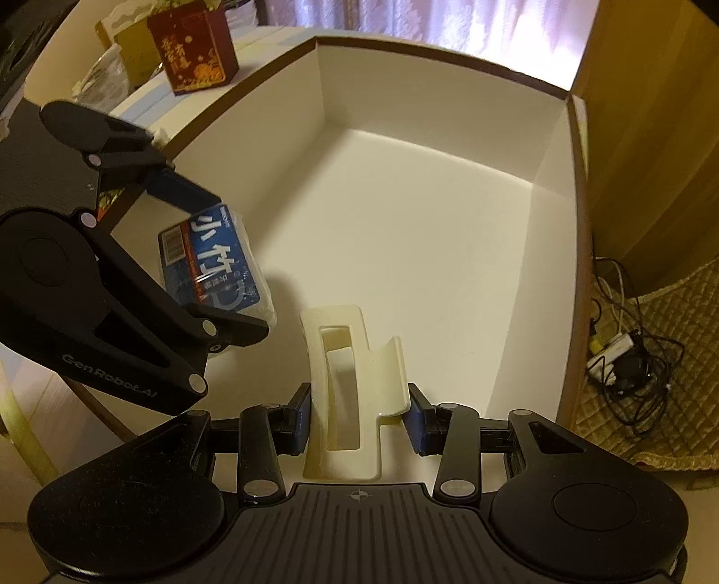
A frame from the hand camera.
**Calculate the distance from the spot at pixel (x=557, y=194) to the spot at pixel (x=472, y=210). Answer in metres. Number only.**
0.096

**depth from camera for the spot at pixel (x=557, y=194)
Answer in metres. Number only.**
0.198

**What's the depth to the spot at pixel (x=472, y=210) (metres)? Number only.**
0.286

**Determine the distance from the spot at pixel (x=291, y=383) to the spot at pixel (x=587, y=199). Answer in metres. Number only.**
0.218

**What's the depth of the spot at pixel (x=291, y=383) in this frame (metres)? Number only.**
0.224

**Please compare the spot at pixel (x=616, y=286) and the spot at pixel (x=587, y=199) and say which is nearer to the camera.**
spot at pixel (x=587, y=199)

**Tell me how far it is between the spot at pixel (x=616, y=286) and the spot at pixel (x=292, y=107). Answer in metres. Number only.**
0.771

